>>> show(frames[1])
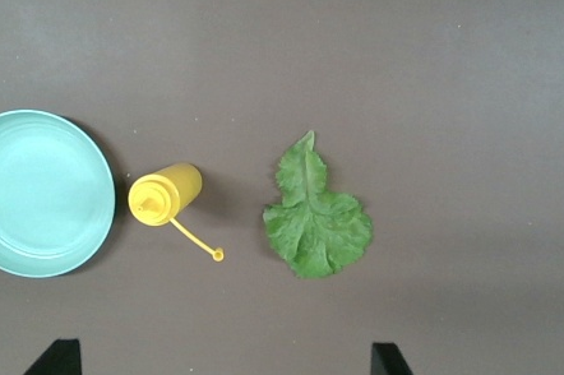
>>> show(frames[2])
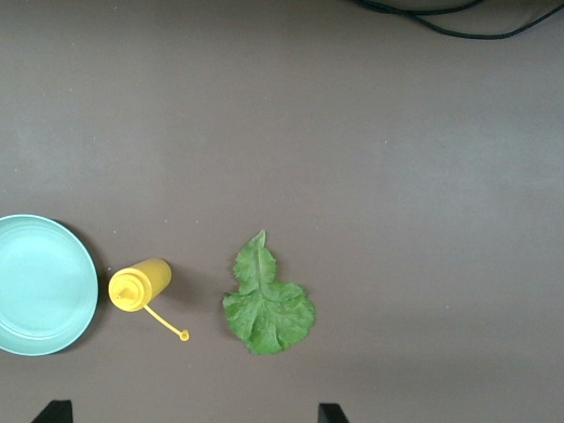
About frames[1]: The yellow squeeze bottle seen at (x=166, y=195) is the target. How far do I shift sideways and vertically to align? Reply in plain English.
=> 7.2cm left and 0.9cm up to line up with the yellow squeeze bottle seen at (x=166, y=195).
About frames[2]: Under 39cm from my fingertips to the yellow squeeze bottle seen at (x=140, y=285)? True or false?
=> true
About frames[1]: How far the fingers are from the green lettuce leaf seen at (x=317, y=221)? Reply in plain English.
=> I estimate 41.9cm.
